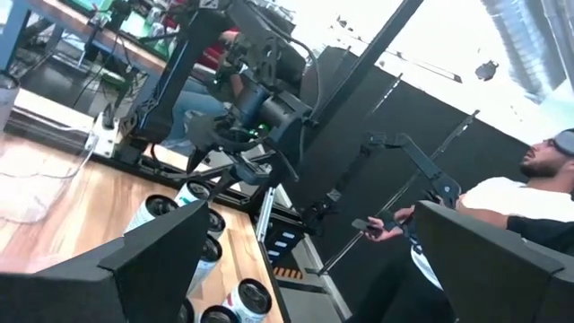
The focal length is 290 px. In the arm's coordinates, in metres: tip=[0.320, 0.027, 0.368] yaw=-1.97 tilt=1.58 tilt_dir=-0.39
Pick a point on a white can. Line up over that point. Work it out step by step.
White can: at (194, 192)
Going straight down, the gripper lands: below the picture
Error right in the picture ~ -0.057 m
Error up in the picture ~ 0.358 m
Picture right, in the arm's axes = (cos(yaw), sin(yaw)) = (cos(-1.97), sin(-1.97)) = (-0.389, -0.921)
Picture up, in the arm's axes = (-sin(yaw), cos(yaw)) = (0.921, -0.389)
Move = error right * picture right + error up * picture up = -0.057 * (-0.389, -0.921) + 0.358 * (0.921, -0.389) = (0.352, -0.087) m
New position = tip + move = (0.320, 0.027) + (0.352, -0.087) = (0.672, -0.060) m
Length of the move = sqrt(0.352**2 + (-0.087)**2) = 0.363 m
Lined up before moving (within 0.02 m)? 0.363 >= 0.02, so no
